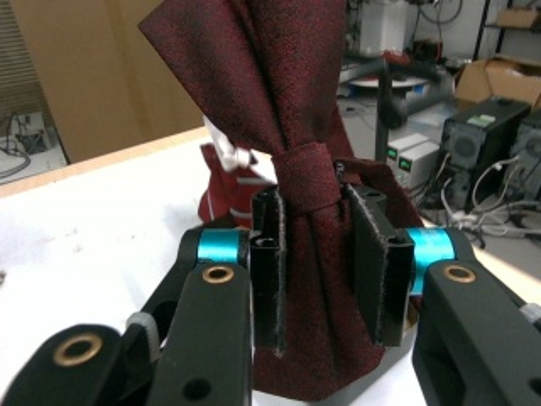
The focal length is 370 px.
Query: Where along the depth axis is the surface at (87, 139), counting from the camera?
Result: 179.5 cm
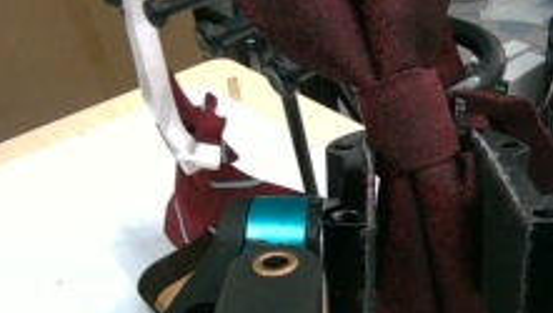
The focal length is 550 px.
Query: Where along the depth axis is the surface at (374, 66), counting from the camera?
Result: 9.5 cm
